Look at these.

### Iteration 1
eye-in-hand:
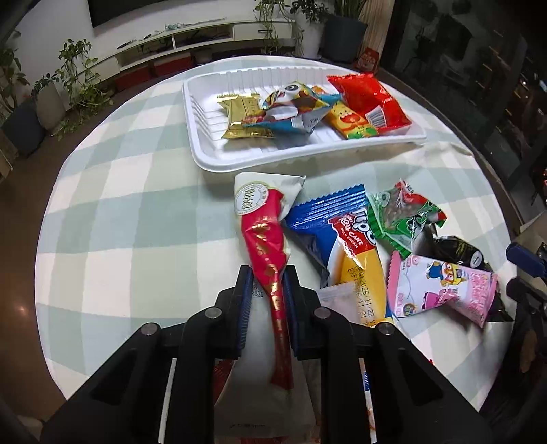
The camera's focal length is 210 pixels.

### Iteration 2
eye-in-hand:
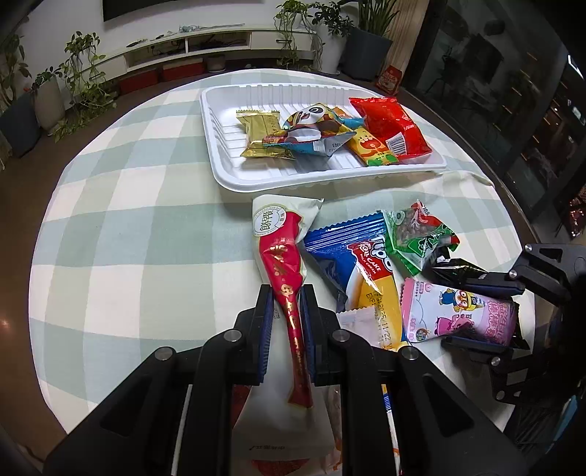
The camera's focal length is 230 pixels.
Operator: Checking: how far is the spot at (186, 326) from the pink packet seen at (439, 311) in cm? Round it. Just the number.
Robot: 18
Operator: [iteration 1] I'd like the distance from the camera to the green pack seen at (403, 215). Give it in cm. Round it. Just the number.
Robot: 15
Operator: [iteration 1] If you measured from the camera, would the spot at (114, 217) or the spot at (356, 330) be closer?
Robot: spot at (356, 330)
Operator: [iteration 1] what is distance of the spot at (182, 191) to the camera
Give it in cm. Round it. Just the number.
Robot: 17
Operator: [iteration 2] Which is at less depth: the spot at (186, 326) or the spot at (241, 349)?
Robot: spot at (241, 349)
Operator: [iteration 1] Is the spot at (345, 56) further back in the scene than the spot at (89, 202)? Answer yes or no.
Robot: yes
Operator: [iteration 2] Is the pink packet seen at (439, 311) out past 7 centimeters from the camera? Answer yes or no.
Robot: yes
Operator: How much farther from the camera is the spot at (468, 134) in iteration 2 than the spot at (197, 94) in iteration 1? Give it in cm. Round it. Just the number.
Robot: 127
